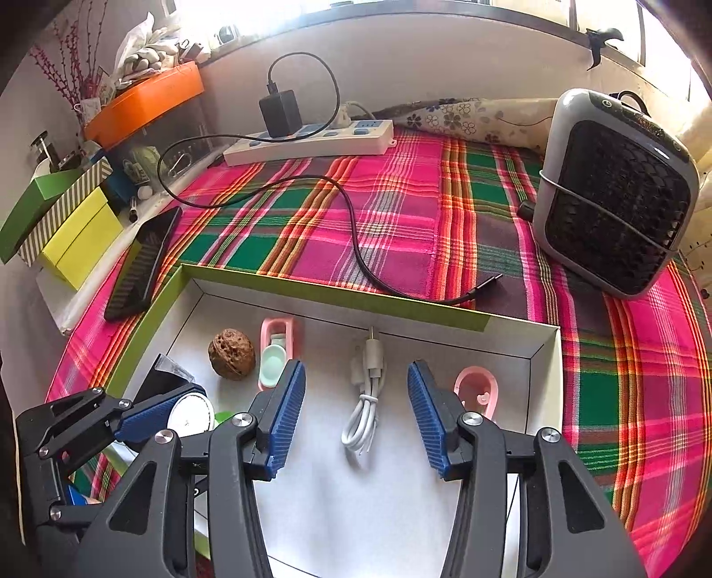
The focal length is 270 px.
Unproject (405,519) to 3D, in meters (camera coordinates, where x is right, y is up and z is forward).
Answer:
(0.024, -0.102, 0.094)

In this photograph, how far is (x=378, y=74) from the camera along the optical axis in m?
0.311

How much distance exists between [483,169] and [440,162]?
0.162 feet

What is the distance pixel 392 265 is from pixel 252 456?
150mm

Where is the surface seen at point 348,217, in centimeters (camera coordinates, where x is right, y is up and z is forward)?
(-0.5, 6.9, 22.6)

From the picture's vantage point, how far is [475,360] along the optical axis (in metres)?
0.135

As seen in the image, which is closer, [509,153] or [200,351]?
[200,351]

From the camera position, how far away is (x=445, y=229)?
0.203 m

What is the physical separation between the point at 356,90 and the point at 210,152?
1.072ft

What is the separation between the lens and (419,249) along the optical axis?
193 millimetres

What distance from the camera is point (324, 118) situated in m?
0.396

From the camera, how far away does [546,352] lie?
109 millimetres

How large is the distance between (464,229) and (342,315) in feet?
0.408

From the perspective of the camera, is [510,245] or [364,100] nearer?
[510,245]

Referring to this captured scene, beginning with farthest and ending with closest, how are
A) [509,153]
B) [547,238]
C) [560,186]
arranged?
[509,153] > [547,238] > [560,186]

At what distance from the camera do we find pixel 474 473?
5.4 centimetres

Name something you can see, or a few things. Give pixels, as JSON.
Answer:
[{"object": "small grey fan", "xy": [619, 191]}, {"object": "coiled white cable", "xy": [365, 400]}]

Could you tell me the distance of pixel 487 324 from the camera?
118 millimetres
